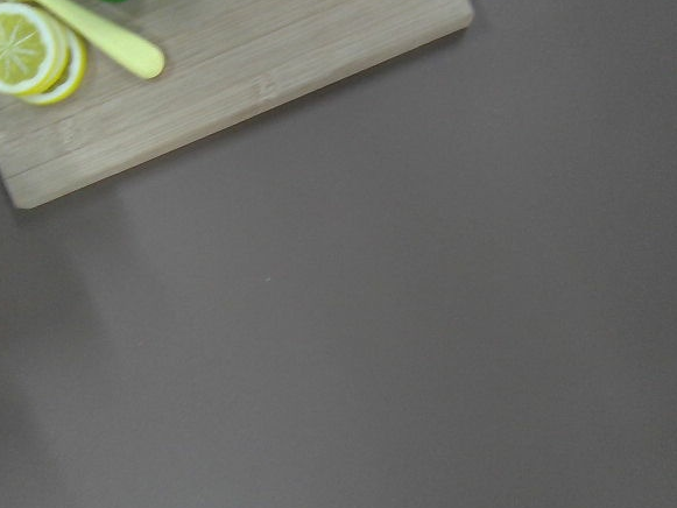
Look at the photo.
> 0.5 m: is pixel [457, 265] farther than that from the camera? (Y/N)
N
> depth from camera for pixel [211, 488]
The depth is 0.362 m.
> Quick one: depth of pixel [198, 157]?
Approximately 0.360 m.
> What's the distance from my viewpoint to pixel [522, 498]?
Roughly 0.360 m.
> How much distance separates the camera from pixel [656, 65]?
0.356 m, roughly.
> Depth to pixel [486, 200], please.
The depth is 0.358 m.
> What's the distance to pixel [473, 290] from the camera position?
Somewhere near 0.359 m.
